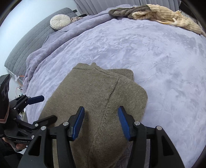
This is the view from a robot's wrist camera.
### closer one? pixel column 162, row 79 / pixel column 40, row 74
Pixel column 162, row 79.

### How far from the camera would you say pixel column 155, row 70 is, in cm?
15.3 centimeters.

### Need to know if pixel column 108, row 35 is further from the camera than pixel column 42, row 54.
No.

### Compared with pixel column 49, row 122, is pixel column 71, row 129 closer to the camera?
Yes.

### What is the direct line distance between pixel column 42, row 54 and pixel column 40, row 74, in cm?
18.8 centimeters.

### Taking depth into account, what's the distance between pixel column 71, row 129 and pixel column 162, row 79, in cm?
18.7 centimeters.

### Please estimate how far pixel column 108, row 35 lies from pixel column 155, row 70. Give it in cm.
26.5 centimeters.

